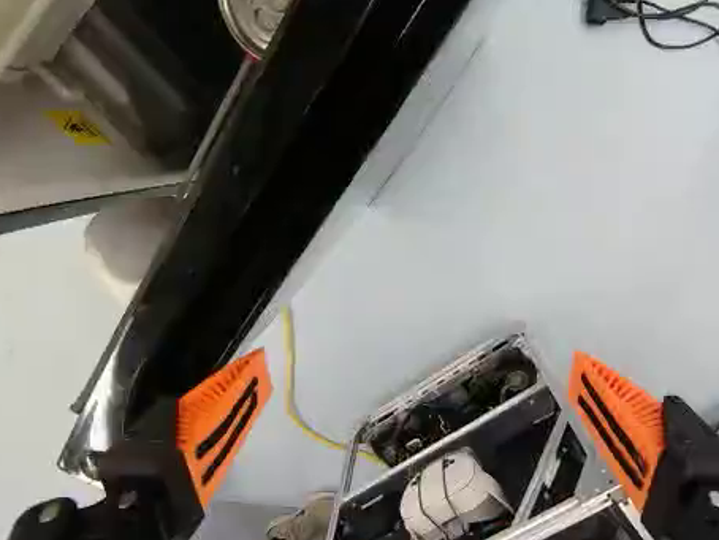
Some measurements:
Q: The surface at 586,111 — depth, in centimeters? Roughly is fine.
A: About 80 cm.
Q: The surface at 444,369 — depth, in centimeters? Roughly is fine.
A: About 98 cm.
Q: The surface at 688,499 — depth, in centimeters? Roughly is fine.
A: About 9 cm.
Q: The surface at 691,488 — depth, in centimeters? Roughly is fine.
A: About 9 cm.
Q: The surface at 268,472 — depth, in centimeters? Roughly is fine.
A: About 121 cm.
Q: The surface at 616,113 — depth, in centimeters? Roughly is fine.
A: About 79 cm.
